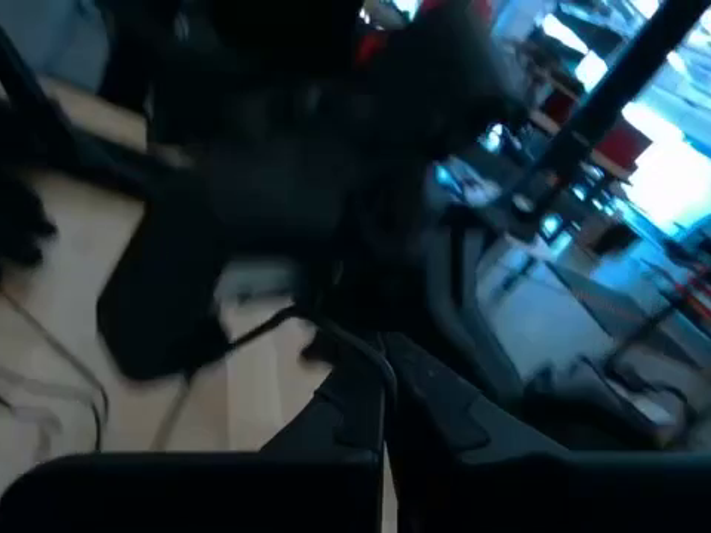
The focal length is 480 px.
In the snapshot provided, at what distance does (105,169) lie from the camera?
44.1cm

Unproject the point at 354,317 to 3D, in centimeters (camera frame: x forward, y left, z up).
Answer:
(14.6, 0.0, -1.5)

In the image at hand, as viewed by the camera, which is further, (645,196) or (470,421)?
(645,196)

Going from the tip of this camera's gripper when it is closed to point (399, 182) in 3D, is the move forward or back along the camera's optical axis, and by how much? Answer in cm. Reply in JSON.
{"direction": "forward", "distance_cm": 4.9}

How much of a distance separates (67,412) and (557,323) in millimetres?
3332

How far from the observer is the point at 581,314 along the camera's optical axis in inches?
143.89

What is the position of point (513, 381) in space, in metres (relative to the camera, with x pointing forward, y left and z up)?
(0.154, -0.050, -0.036)

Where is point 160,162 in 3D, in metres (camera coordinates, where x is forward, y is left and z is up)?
(0.507, 0.209, 0.112)

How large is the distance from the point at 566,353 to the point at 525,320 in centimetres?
29.6

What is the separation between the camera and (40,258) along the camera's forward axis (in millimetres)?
333

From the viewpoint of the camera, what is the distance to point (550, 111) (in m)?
2.490

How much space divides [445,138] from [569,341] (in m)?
3.247

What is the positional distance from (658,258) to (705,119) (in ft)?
3.956

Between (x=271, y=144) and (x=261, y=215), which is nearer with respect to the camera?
(x=261, y=215)

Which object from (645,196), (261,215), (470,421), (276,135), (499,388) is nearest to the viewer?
(470,421)

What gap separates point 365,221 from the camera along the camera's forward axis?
0.145 m

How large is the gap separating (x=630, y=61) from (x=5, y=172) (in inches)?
67.88

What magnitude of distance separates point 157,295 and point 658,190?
4.923 meters

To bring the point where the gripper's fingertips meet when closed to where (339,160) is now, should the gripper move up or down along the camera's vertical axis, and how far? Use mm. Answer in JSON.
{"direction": "up", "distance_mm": 54}

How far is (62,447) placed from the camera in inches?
10.11

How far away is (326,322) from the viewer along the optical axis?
147 millimetres

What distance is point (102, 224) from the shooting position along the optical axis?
41.0cm

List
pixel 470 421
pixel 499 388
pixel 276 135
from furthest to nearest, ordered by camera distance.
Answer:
1. pixel 276 135
2. pixel 499 388
3. pixel 470 421

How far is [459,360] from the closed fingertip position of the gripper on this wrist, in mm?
47

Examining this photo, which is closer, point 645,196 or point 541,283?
point 541,283

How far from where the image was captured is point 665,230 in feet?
13.713

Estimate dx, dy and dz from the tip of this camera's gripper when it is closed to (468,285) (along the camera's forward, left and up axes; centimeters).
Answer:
(6.4, -3.4, 1.3)
